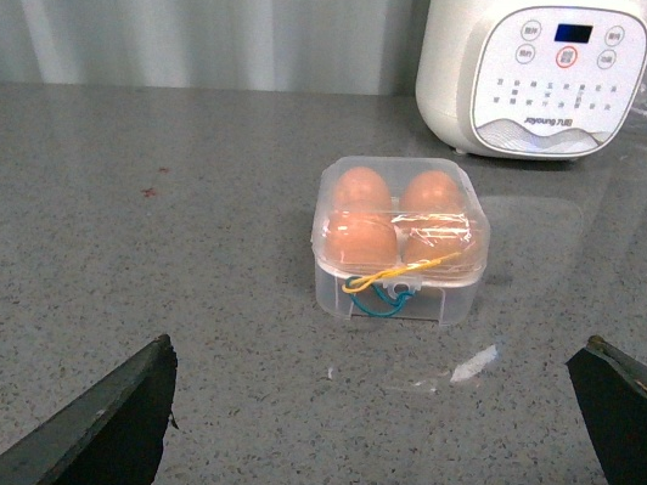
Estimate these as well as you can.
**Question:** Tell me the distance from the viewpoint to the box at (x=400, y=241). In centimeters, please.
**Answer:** 26.2 centimeters

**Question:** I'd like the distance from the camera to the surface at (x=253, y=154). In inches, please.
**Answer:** 19.4 inches

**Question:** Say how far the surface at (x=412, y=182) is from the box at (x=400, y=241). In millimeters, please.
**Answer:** 62 millimeters

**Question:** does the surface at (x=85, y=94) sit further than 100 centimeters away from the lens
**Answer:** no

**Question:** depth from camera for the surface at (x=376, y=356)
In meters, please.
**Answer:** 0.254 meters

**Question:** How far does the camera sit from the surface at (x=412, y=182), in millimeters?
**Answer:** 310 millimeters

